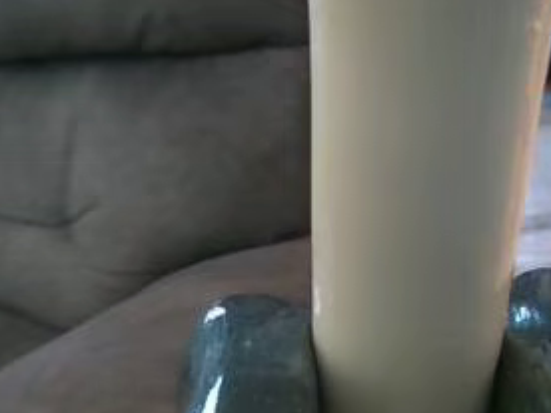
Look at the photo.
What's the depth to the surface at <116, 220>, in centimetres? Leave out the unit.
84.9
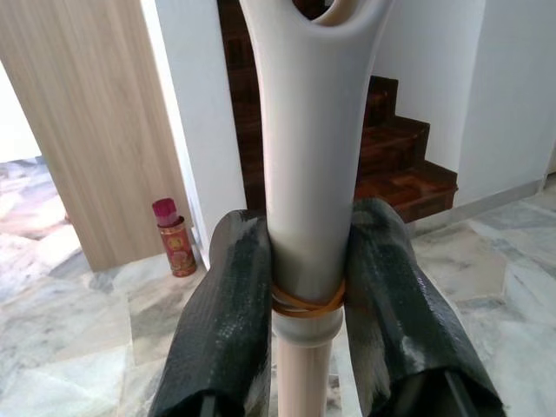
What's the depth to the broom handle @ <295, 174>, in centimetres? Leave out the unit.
7.2
